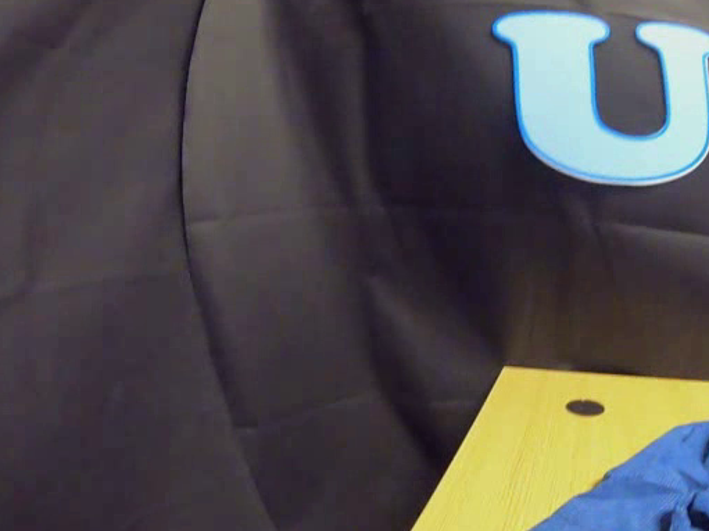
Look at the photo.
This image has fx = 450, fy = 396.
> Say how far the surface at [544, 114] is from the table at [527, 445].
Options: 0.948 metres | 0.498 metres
0.498 metres
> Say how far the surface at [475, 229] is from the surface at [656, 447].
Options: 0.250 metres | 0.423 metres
0.423 metres
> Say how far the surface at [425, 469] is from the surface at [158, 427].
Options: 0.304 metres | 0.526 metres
0.526 metres
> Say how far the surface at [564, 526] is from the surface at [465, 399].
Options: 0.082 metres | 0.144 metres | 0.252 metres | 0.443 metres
0.443 metres
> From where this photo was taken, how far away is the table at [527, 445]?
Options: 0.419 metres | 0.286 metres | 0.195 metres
0.419 metres
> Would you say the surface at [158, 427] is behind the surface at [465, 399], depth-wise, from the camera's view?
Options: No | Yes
No
